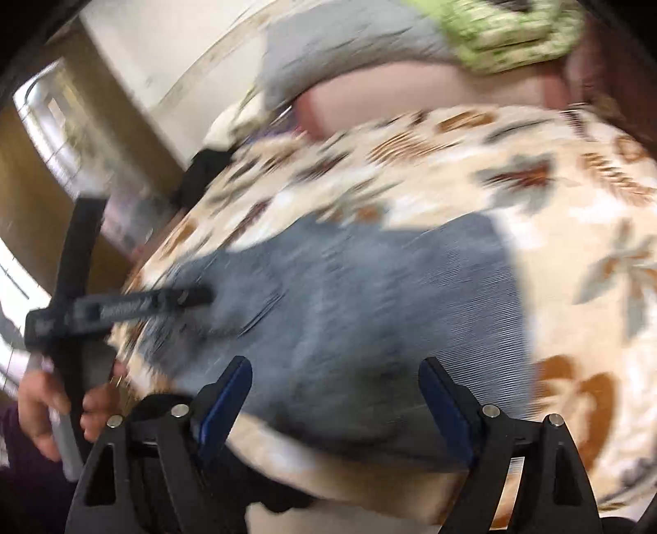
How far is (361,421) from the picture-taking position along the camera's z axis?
0.154m

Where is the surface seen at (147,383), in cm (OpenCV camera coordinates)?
(-31.1, 15.8, 31.8)

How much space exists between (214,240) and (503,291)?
1.588 ft

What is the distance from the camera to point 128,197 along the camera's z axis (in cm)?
88.1

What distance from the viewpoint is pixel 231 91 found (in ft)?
2.640

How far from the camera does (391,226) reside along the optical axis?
278 mm

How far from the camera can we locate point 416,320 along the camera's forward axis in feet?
0.581

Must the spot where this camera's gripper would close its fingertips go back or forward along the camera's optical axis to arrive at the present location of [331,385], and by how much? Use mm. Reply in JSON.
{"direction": "forward", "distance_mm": 48}

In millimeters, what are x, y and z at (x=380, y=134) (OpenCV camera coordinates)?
(106, -347, 480)

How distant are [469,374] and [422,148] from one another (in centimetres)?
37.7

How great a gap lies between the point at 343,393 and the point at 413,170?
31.9cm

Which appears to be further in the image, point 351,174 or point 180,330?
point 351,174

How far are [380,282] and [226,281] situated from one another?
0.183 metres

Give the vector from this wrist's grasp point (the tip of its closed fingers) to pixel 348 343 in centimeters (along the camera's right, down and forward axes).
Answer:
(1.1, 0.5, 6.2)

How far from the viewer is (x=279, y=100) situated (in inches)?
23.73

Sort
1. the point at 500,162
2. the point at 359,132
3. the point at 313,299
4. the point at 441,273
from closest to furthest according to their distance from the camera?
the point at 441,273, the point at 313,299, the point at 500,162, the point at 359,132

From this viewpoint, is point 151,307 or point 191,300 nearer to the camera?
point 151,307

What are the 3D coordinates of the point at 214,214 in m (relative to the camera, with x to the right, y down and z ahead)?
(-0.294, -0.188, 0.561)

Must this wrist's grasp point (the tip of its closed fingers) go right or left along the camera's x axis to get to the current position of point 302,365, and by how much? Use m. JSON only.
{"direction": "left", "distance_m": 0.025}

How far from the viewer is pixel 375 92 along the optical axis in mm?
505

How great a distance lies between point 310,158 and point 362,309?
1.605 feet

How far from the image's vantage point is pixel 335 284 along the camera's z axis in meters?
0.233

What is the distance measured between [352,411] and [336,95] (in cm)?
73.3

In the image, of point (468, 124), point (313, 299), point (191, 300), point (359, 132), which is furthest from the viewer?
point (359, 132)

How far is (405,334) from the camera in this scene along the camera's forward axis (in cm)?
17.5

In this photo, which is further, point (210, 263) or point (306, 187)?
point (306, 187)

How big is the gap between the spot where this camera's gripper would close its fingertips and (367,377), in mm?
53
